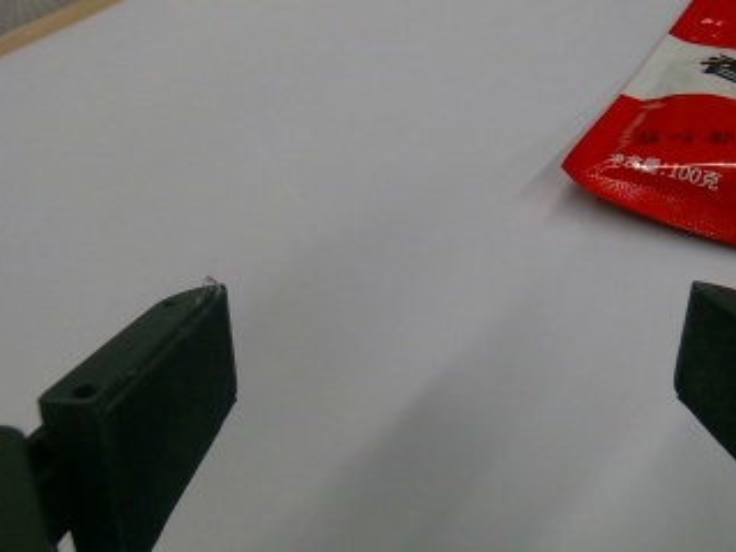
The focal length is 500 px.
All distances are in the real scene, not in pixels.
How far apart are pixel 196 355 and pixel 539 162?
166mm

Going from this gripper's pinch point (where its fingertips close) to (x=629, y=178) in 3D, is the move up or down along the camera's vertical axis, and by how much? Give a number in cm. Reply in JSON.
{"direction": "up", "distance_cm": 4.1}

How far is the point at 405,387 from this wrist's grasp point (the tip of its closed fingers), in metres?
0.053

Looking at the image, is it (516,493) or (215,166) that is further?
(215,166)

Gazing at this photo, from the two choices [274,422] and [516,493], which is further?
[274,422]

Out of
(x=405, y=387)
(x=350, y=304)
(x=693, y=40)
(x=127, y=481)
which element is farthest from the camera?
(x=693, y=40)

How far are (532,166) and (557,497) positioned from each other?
12.7 centimetres

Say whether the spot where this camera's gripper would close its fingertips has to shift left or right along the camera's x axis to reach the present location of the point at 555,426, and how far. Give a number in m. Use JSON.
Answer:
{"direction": "right", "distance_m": 0.037}

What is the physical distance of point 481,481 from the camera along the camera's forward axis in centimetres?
13.7

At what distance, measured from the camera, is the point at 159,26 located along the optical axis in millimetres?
316

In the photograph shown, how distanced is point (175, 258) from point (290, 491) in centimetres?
10.6

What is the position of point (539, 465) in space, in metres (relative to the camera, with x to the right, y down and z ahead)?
(0.048, 0.053, 0.136)

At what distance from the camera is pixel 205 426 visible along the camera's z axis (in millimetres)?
85

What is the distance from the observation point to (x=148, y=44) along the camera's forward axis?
30.5 cm

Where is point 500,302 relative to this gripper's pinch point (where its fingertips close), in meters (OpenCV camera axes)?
(0.027, 0.003, 0.056)

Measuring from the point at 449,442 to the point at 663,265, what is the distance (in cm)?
9.6

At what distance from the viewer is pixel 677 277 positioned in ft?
0.529

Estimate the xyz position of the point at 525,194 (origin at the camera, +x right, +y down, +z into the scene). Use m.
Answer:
(0.062, -0.032, 0.192)

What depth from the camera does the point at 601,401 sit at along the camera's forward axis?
0.143 meters

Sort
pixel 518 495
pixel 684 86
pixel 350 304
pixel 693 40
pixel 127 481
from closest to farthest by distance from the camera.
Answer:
pixel 127 481 → pixel 518 495 → pixel 350 304 → pixel 684 86 → pixel 693 40

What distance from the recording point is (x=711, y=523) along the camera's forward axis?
12.1 cm

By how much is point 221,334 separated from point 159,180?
0.545ft

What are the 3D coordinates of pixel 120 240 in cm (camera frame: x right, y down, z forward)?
(-10.3, -1.5, 21.4)

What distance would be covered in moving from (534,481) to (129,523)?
0.106 meters

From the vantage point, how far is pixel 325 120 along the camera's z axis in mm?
238

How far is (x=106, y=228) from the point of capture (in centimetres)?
22.0

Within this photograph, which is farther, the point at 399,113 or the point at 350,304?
the point at 399,113
